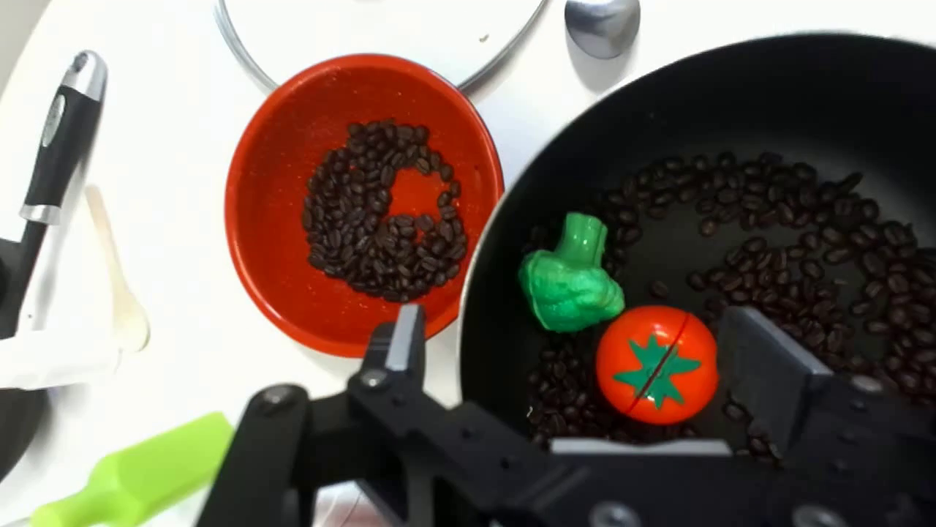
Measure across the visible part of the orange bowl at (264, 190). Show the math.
Physical size ≈ 16.3 cm
Edges: (304, 345), (409, 61)
Size in the image = √((409 − 304)² + (345 − 61)²) = 303 px
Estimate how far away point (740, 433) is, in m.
0.291
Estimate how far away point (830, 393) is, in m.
0.113
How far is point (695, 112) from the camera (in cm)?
26.2
